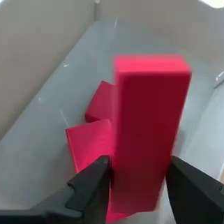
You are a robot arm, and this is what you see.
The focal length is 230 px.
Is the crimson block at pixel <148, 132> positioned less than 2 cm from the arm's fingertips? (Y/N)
N

